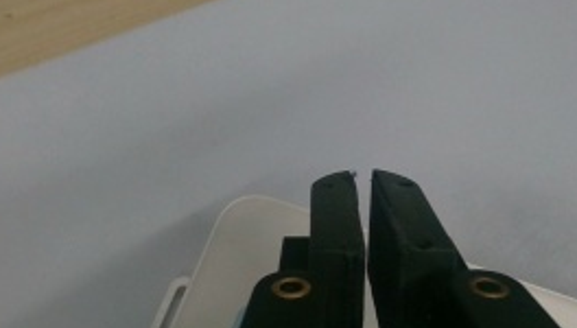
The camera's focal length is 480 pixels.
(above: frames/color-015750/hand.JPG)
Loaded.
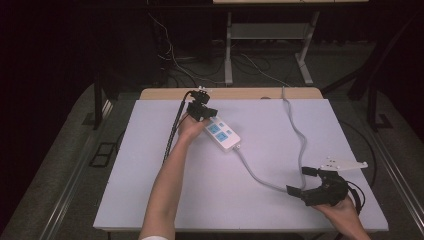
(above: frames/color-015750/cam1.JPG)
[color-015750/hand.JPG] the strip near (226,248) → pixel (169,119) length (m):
0.072
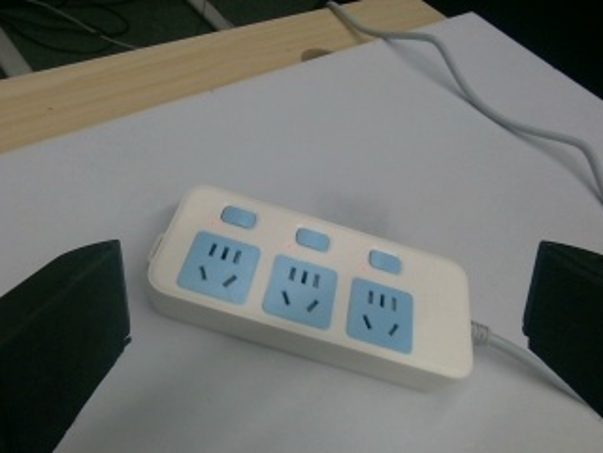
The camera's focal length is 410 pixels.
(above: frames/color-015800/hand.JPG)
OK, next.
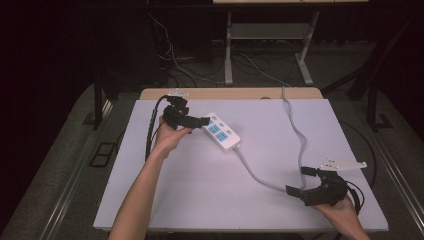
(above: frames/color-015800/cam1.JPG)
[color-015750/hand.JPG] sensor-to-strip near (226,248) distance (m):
0.129
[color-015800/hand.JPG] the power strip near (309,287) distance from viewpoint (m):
0.207
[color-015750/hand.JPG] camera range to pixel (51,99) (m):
0.181
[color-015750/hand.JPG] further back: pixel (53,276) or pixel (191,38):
pixel (191,38)
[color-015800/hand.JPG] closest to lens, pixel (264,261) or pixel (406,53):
pixel (264,261)
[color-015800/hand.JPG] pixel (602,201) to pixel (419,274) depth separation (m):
0.128
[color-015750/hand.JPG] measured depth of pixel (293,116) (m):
0.188
